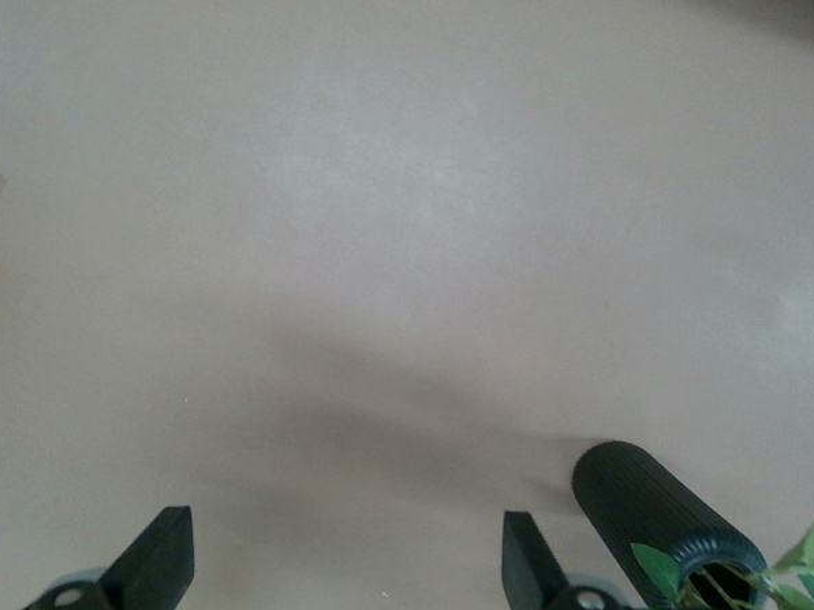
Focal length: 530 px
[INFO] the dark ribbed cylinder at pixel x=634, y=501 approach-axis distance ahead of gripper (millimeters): 289
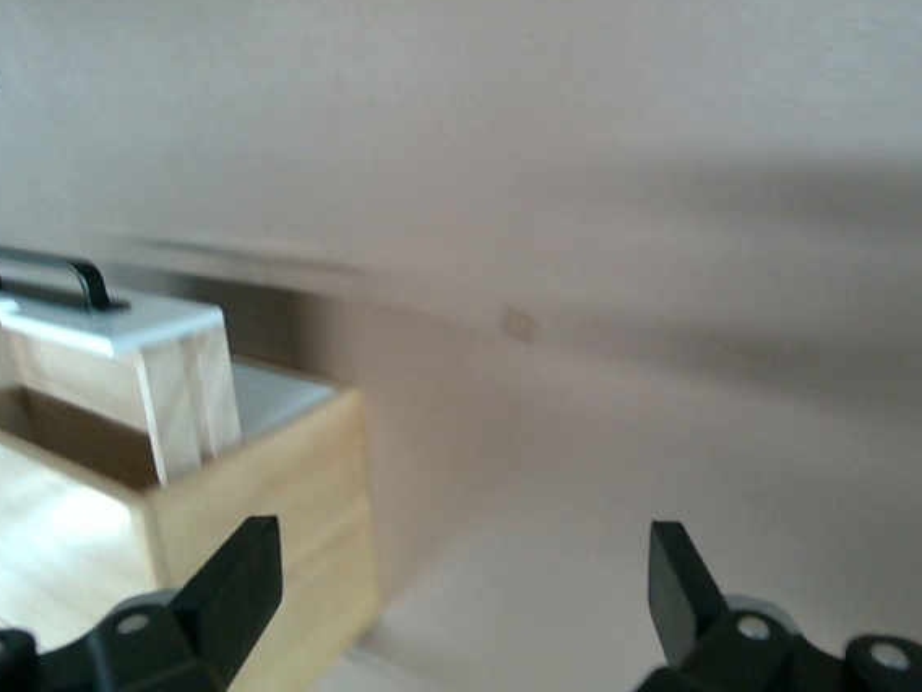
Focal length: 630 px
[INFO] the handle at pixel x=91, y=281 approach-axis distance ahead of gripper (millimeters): 264
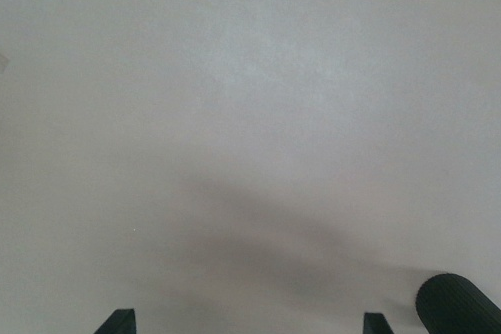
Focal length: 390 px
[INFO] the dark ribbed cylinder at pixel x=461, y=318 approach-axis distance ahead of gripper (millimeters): 288
